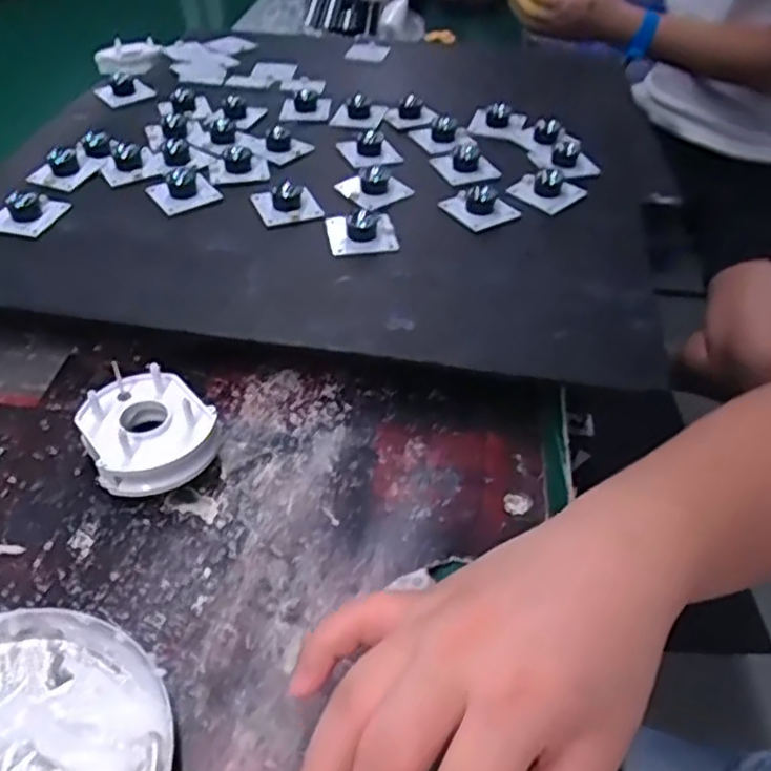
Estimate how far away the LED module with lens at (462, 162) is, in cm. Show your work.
Opposite edges: (429, 160), (501, 176)
True size ≈ 5.7 cm
Size in pixels = √((501 − 429)² + (176 − 160)²) = 74 px
Focal length ≈ 730 px
Distance from the camera = focal length × true size ÷ size in pixels = 730 × 5.7 ÷ 74 = 56.2 cm
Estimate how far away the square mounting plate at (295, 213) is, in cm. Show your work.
Opposite edges: (259, 217), (313, 196)
True size ≈ 4.0 cm
Size in pixels = √((313 − 259)² + (217 − 196)²) = 58 px
Distance from the camera = focal length × true size ÷ size in pixels = 730 × 4.0 ÷ 58 = 50.3 cm
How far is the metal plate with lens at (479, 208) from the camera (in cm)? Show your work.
Opposite edges: (438, 204), (520, 216)
True size ≈ 6.0 cm
Size in pixels = √((520 − 438)² + (216 − 204)²) = 83 px
Distance from the camera = focal length × true size ÷ size in pixels = 730 × 6.0 ÷ 83 = 52.8 cm
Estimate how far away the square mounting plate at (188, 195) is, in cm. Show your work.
Opposite edges: (160, 209), (207, 179)
True size ≈ 4.0 cm
Size in pixels = √((207 − 160)² + (209 − 179)²) = 56 px
Distance from the camera = focal length × true size ÷ size in pixels = 730 × 4.0 ÷ 56 = 52.1 cm
